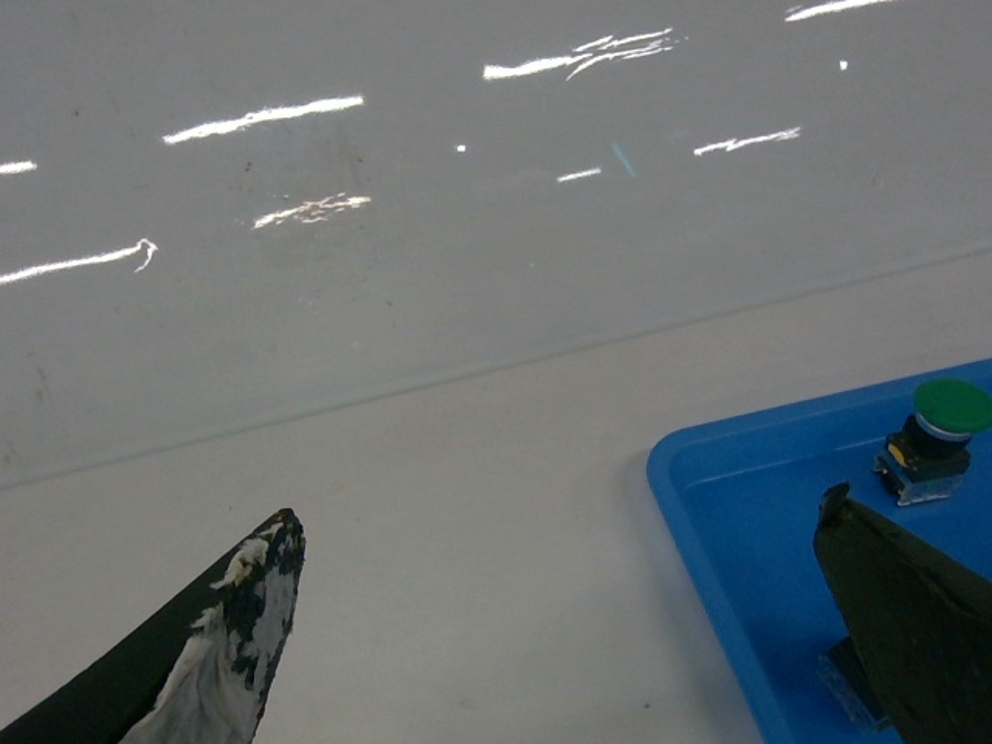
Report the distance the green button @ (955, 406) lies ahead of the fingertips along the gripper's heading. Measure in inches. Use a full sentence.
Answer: The approach depth from the fingertips to the green button @ (955, 406) is about 7.9 inches.
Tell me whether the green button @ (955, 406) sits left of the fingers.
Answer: No
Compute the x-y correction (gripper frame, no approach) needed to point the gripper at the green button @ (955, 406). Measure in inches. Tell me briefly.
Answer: You'd move 8.8 inches to the right and 4.1 inches down.
